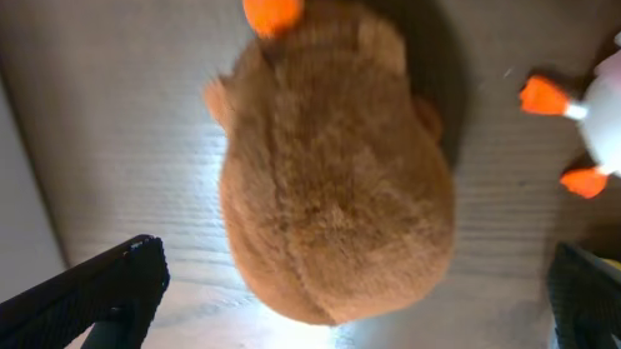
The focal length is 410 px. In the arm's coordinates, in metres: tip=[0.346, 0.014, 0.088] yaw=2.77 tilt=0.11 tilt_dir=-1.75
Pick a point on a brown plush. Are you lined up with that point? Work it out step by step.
Brown plush: at (339, 197)
Where the gripper would land: (352, 221)
Offset right in the picture ≈ -0.004 m
Offset up in the picture ≈ 0.007 m
Picture right, in the arm's axes = (cos(yaw), sin(yaw)) = (cos(2.77), sin(2.77)) = (-0.932, 0.363)
Picture up, in the arm's axes = (-sin(yaw), cos(yaw)) = (-0.363, -0.932)
Move = offset right · picture right + offset up · picture up = -0.004 · (-0.932, 0.363) + 0.007 · (-0.363, -0.932) = (0.001, -0.008) m
Target = tip + move = (0.346, 0.014) + (0.001, -0.008) = (0.347, 0.006) m
Length of the move = √(0.001² + (-0.008)²) = 0.008 m
Lined up (within 0.02 m)? 0.008 < 0.02, so yes
